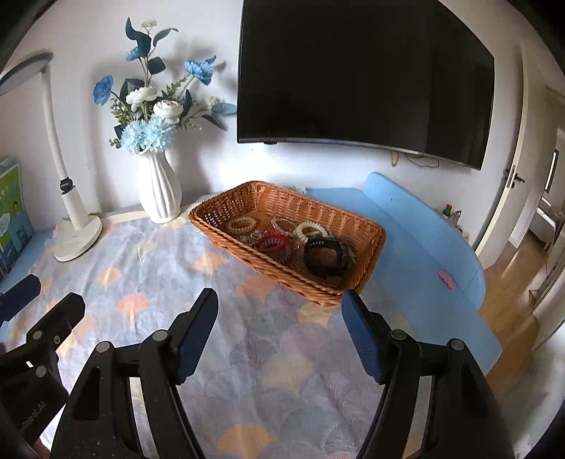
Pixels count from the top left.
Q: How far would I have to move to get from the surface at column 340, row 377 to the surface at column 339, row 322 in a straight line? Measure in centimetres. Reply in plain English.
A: The straight-line distance between the surface at column 340, row 377 and the surface at column 339, row 322 is 7.7 cm.
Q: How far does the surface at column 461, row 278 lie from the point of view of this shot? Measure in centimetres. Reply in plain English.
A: The distance between the camera and the surface at column 461, row 278 comes out to 29.8 cm.
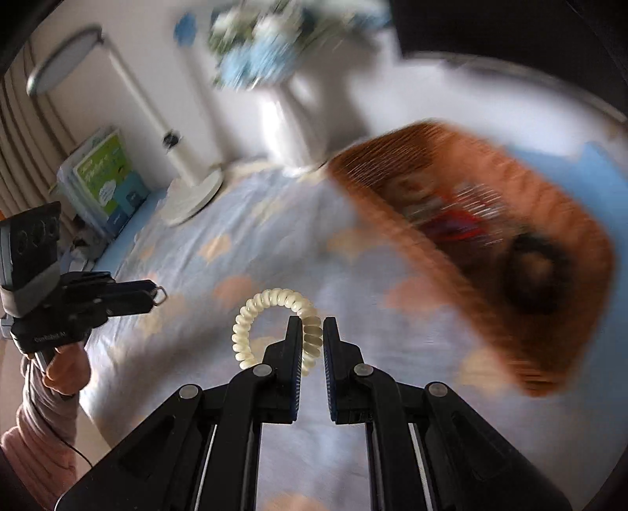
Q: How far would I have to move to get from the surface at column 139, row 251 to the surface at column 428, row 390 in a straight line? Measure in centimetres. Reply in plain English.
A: The straight-line distance between the surface at column 139, row 251 and the surface at column 428, row 390 is 52.5 cm.
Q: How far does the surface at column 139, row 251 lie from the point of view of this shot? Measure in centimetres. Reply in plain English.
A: The distance between the camera and the surface at column 139, row 251 comes out to 40.3 cm.
